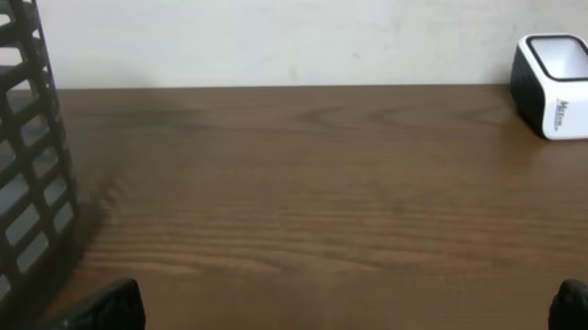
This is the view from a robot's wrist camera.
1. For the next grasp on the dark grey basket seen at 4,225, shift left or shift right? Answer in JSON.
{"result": "left"}
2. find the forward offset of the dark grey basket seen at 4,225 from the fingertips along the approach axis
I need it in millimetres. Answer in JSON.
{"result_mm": 143}
